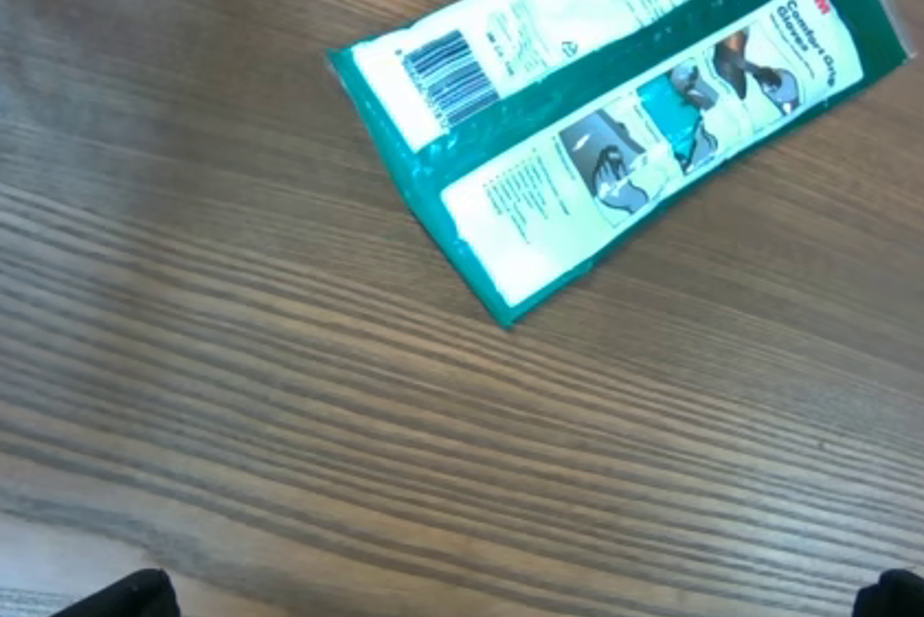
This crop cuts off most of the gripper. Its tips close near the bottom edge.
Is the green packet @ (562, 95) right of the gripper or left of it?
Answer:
right
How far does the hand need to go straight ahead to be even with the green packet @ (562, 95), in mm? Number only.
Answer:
274
